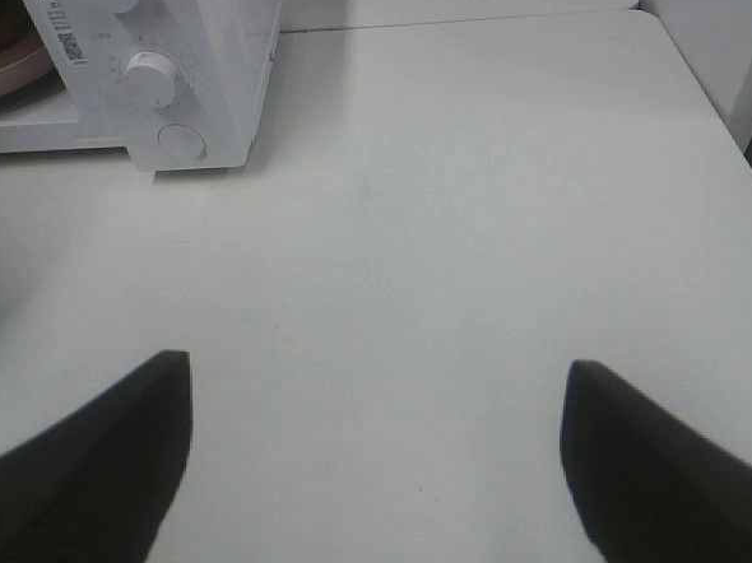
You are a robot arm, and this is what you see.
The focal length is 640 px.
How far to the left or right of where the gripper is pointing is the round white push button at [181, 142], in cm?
15.3 left

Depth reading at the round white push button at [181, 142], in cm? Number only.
50.8

